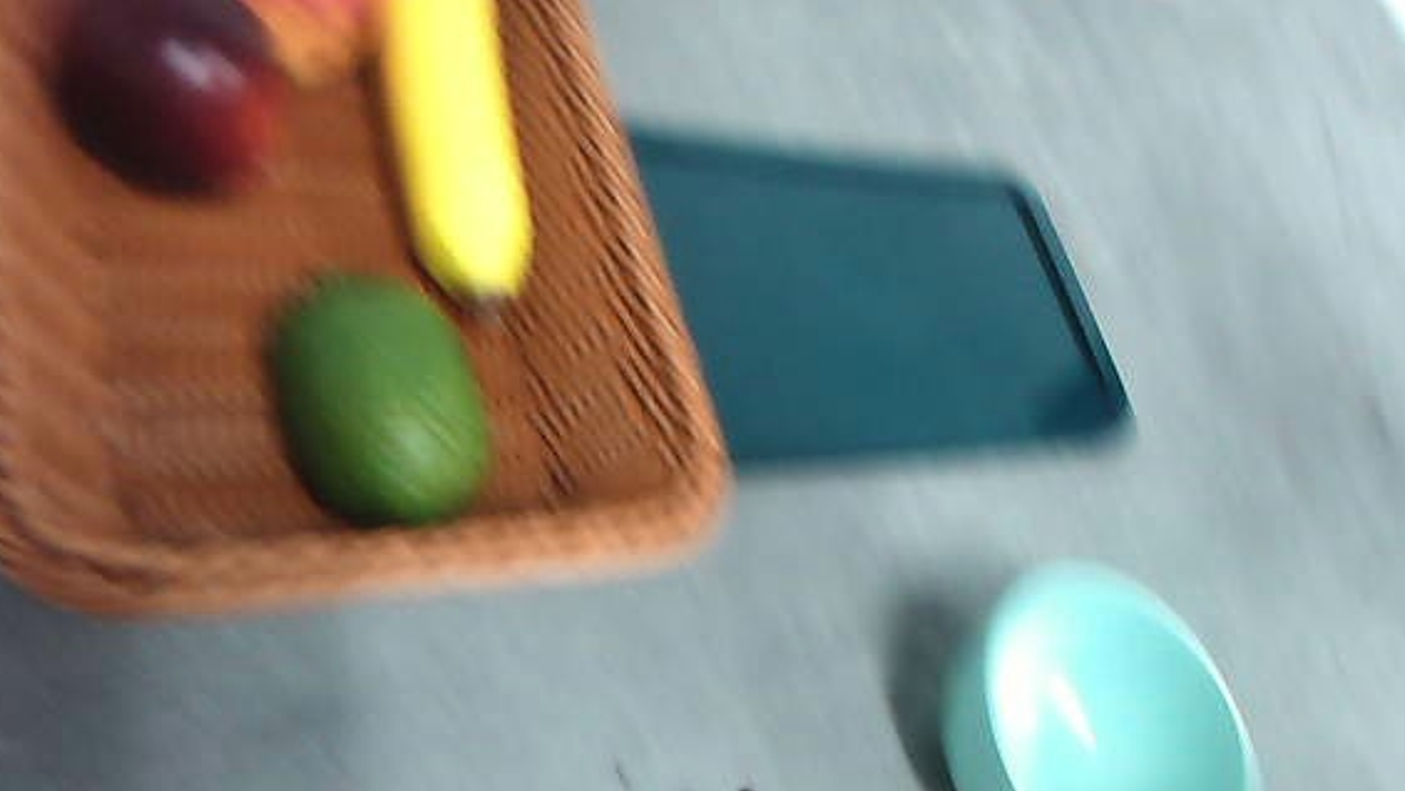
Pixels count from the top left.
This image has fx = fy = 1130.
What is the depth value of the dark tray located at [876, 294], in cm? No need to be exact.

Approximately 51 cm.

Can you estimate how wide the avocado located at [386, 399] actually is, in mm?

I'd put it at 55 mm.

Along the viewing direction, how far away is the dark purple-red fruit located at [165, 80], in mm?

Close to 318 mm.

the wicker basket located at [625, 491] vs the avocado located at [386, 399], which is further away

Probably the wicker basket.

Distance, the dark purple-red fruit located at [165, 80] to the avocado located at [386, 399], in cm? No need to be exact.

That's roughly 11 cm.

